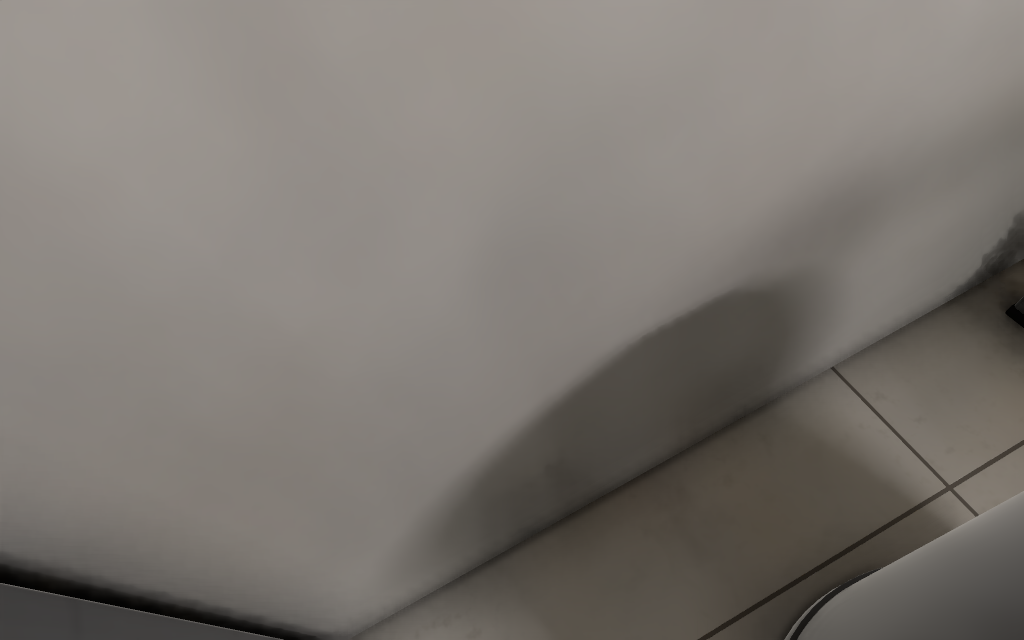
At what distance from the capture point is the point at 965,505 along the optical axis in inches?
16.68

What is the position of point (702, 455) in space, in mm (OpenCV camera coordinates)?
(153, 108, 473)

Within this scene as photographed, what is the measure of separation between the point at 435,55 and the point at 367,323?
9.0 cm

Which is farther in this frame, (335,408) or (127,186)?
(335,408)

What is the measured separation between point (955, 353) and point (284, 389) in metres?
0.525

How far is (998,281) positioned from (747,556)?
1.103 ft

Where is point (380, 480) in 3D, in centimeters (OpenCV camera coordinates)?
(-6.2, 7.6, 28.0)

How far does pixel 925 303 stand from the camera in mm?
484

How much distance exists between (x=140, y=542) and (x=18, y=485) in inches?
2.45

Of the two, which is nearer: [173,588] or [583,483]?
[173,588]

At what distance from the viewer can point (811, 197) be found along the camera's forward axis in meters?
0.268

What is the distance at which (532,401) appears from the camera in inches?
11.46

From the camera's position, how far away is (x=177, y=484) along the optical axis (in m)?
0.212

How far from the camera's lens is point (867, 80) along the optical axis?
0.222 m

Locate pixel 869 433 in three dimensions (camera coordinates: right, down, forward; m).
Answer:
(0.279, 0.089, 0.461)

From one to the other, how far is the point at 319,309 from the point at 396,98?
71 millimetres

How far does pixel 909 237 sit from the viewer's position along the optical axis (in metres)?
0.359

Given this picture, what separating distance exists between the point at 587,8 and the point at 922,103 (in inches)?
7.45

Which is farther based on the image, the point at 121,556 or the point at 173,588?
the point at 173,588

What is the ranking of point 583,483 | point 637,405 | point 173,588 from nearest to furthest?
1. point 173,588
2. point 637,405
3. point 583,483

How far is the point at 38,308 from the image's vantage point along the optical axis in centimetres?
13.9

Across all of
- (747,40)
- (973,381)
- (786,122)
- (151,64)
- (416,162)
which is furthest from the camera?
(973,381)

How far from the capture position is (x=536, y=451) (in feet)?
1.116
